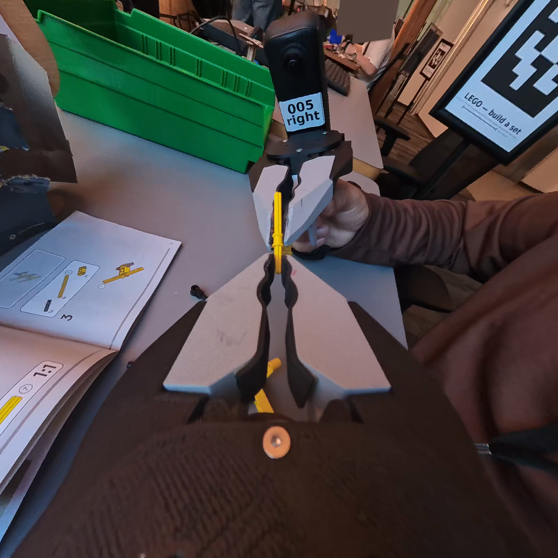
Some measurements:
How far into the scene is pixel column 422, row 100, counting from the camera?
4483 mm
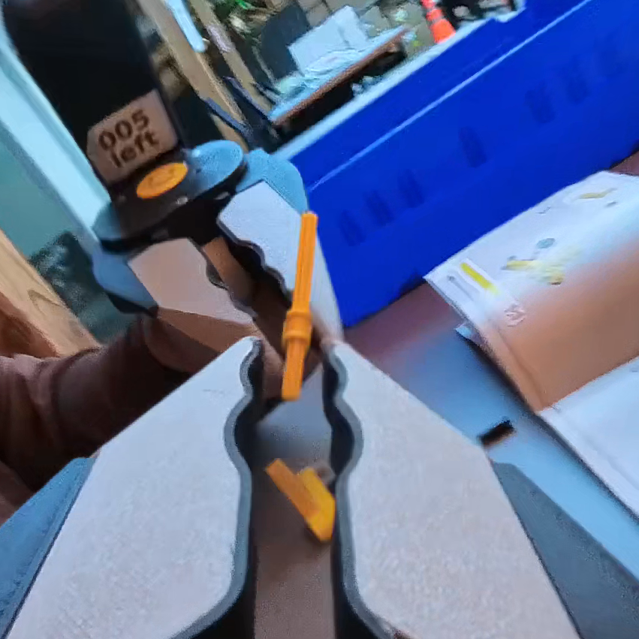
How far into the scene is pixel column 616, row 53, counting from the camera?
402 mm
